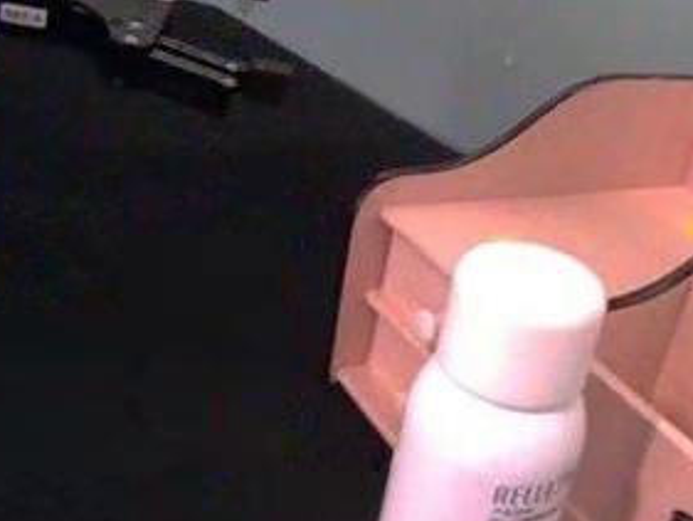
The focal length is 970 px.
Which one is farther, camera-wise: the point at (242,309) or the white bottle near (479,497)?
the point at (242,309)
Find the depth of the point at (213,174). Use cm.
60.1 centimeters
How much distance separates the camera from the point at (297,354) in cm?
43.8 centimeters
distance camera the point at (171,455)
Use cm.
36.5 centimeters
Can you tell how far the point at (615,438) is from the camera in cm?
28.3 centimeters
